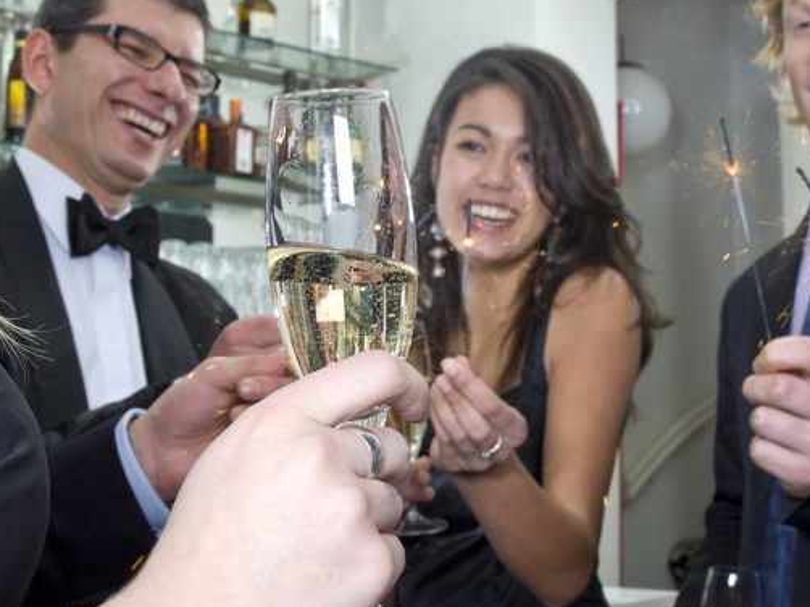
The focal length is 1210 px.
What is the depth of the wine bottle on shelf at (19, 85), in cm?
369.7
